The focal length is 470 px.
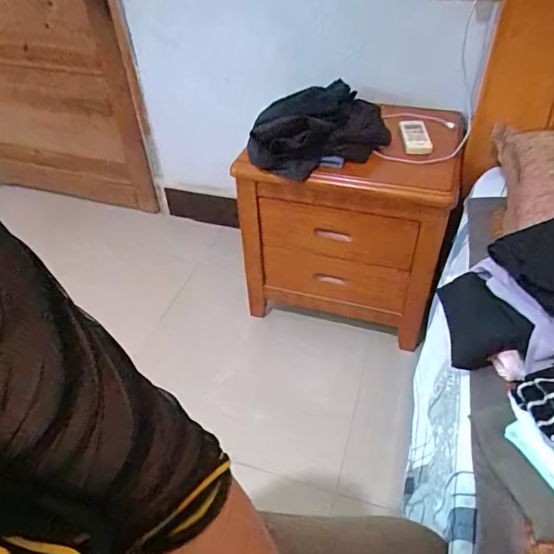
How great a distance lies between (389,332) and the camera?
1.214 meters

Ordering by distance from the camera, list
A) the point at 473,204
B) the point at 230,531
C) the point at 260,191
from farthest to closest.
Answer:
the point at 260,191 > the point at 473,204 > the point at 230,531

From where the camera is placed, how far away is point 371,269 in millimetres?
1091

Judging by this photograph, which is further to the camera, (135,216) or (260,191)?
(135,216)

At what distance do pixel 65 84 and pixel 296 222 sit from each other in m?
1.113

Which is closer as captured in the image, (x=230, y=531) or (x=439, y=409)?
(x=230, y=531)

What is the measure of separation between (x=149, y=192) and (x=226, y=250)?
398mm

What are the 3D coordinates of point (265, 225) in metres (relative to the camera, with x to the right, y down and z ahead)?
(-0.029, -0.125, 1.127)

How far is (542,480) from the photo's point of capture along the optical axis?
0.481 m

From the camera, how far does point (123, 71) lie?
1535mm

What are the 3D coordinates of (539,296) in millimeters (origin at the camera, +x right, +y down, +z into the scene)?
(310, 23, 549)

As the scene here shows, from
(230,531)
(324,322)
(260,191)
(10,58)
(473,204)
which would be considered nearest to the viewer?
(230,531)

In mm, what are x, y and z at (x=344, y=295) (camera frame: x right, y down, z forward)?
(173, 48, 1188)

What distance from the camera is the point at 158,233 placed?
1.755m

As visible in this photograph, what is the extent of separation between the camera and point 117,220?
1.753m

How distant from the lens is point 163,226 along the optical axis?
69.12 inches

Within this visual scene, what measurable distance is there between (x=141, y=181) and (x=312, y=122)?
3.355 ft

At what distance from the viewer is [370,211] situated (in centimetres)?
98.6

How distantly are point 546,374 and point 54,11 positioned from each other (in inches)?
66.52

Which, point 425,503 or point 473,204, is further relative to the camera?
point 473,204

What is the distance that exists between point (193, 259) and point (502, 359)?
1.243 m

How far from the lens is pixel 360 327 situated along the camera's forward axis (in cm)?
127.0

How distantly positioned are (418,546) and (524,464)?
15.5 centimetres
